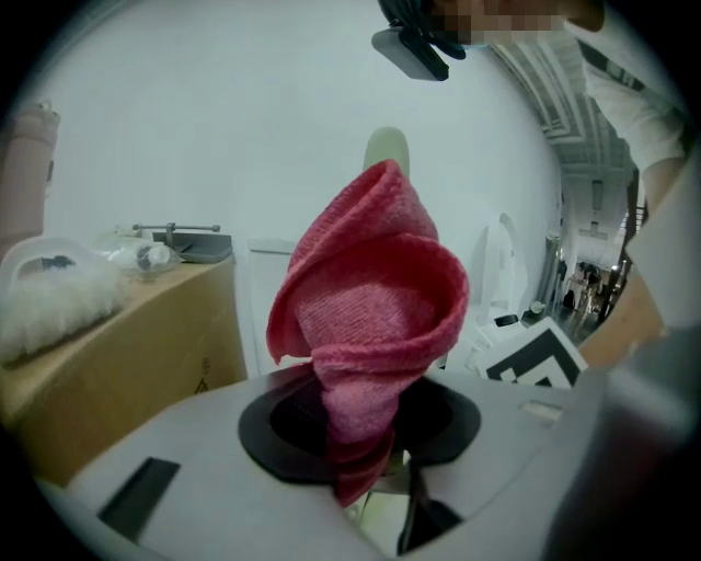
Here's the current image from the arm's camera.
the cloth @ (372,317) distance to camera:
7 cm
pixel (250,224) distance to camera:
42 cm
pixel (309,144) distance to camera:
41 cm
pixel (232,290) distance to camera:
42 cm
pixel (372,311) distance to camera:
7 cm
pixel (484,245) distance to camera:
71 cm
